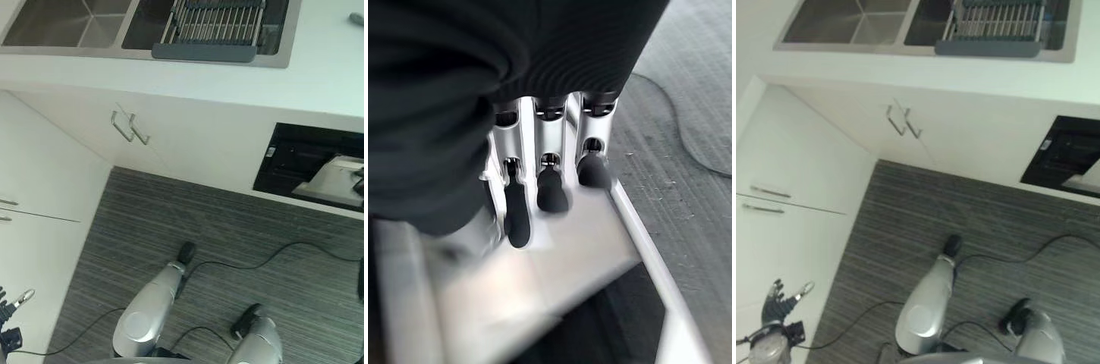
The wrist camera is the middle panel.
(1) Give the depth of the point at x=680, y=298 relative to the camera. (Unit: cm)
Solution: 19.5 cm
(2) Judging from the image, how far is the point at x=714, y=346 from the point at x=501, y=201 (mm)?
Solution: 196 mm
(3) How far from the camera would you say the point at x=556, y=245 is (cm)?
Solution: 18.2 cm
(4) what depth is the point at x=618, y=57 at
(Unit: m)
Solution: 0.071 m
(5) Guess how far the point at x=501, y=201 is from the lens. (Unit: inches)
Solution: 5.6 in
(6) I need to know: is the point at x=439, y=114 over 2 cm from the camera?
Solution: Yes
